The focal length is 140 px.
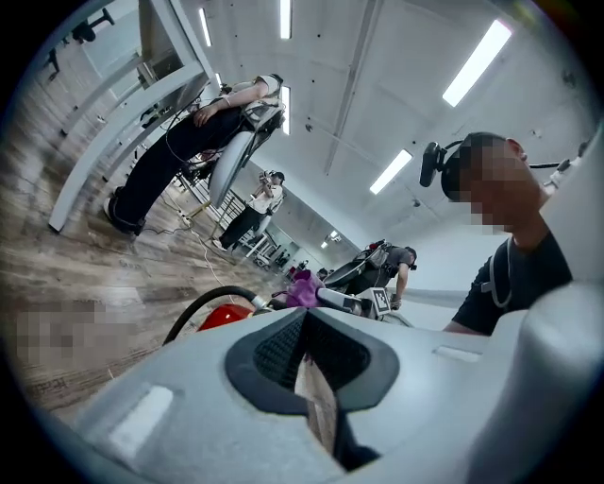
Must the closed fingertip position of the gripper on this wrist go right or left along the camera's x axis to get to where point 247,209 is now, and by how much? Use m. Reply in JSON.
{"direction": "left", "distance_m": 0.865}

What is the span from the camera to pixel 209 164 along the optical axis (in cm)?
283.8

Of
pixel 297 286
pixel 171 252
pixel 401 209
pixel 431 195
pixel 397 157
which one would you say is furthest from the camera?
pixel 401 209

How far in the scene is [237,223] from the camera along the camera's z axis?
2.00m

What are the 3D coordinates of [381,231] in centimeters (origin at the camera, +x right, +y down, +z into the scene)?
(229.5, -21.0, 393.5)

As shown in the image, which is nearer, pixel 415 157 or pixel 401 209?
pixel 415 157

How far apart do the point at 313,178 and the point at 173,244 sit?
13.495 ft

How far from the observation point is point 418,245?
2.45 m

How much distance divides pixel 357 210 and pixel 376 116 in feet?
8.32

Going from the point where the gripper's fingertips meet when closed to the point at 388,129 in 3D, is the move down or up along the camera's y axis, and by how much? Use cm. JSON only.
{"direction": "up", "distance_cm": 201.7}

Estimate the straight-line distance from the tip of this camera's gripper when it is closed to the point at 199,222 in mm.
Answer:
2633

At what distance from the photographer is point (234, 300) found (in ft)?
3.41

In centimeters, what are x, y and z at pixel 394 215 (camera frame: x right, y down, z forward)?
(226.8, -58.0, 321.0)

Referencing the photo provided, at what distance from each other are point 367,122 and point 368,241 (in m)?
2.88

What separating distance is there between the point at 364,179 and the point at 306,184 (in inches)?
67.41

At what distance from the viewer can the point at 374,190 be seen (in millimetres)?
2710

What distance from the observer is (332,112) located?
2.48 metres

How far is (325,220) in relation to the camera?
150.17 inches

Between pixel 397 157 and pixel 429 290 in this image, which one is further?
pixel 397 157

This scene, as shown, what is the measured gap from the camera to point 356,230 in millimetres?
3858

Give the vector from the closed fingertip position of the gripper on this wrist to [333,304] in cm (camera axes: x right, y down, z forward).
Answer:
(4.6, 7.0, 13.7)

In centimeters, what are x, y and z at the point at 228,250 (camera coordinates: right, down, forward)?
(-129.5, 22.0, 228.7)

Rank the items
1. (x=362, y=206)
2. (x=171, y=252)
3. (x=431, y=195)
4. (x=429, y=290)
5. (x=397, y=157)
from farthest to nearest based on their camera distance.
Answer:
(x=362, y=206)
(x=431, y=195)
(x=397, y=157)
(x=429, y=290)
(x=171, y=252)

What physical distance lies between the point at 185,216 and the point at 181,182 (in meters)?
2.17

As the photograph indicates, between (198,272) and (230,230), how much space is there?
3.832 feet

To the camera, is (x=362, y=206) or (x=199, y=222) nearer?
(x=199, y=222)

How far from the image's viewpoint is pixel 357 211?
4.07 metres
